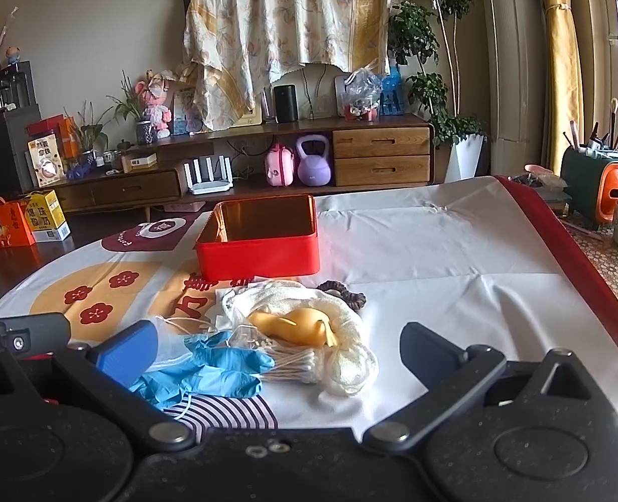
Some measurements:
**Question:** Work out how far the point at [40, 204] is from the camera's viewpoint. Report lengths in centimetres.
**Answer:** Close to 182.9cm.

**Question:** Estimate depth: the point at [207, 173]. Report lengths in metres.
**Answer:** The depth is 2.040m.

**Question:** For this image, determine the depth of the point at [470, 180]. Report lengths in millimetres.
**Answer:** 755mm or so.

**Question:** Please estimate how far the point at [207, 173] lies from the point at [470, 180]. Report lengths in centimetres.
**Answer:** Roughly 161.3cm in a straight line.

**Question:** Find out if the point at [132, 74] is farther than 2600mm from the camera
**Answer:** No.

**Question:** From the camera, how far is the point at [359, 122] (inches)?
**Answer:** The camera is 71.7in from the point at [359, 122].

